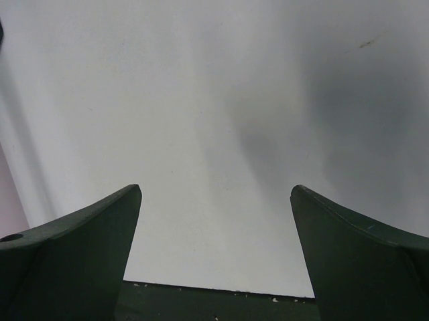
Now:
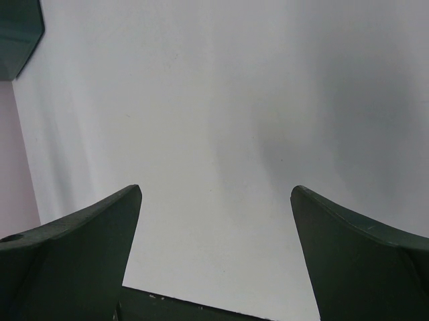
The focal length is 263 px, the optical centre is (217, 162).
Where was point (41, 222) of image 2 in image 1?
[31, 227]
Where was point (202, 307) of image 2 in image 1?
[180, 289]
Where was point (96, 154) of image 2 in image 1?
[68, 151]
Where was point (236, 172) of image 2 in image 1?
[192, 149]
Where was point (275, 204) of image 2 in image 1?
[230, 176]
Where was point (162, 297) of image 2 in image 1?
[145, 285]
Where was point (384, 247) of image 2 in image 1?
on the gripper
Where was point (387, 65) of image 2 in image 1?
[310, 20]
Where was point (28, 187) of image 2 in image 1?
[13, 195]
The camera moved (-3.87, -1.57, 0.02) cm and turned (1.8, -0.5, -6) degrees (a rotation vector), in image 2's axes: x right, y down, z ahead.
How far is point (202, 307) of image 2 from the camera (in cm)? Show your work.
In image 1: (180, 289)
Lens distortion: small
Without the rotation = (180, 289) rotated by (-1.8, 0.5, 6) degrees = (168, 295)
Parallax in x = 168 - 202 = -34 px
Pixels from centre = 168 - 217 = -49 px
Depth = (focal length * move right - pixels from centre * move ahead) / parallax = (263 * (-3.87) - (-49) * 0.02) / (-34) = (-1017.81 - (-0.98)) / (-34) = -1016.83 / (-34) = 29.9 cm
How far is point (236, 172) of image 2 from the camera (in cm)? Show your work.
In image 1: (192, 149)
Lens distortion: small
Without the rotation = (192, 149) rotated by (-1.8, 0.5, 6) degrees = (195, 155)
Parallax in x = 195 - 236 = -41 px
Pixels from centre = 195 - 217 = -22 px
Depth = (focal length * move right - pixels from centre * move ahead) / parallax = (263 * (-3.87) - (-22) * 0.02) / (-41) = (-1017.81 - (-0.44)) / (-41) = -1017.37 / (-41) = 24.8 cm
